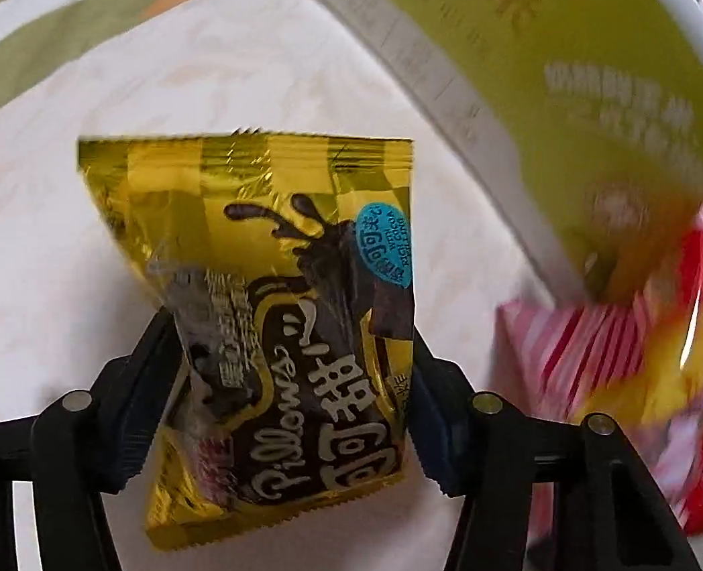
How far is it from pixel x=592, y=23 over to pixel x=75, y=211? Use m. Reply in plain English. The distance separating pixel x=592, y=23 and pixel x=75, y=211 is roughly 0.181 m.
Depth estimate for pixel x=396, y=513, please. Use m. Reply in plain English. Measured from the camera, pixel x=396, y=513 is 0.149 m away.
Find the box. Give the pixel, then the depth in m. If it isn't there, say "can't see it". x=518, y=8, 0.102 m
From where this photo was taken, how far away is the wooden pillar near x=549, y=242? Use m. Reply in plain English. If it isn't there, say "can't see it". can't see it
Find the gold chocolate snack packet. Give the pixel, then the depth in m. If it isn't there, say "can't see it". x=277, y=291, 0.083 m
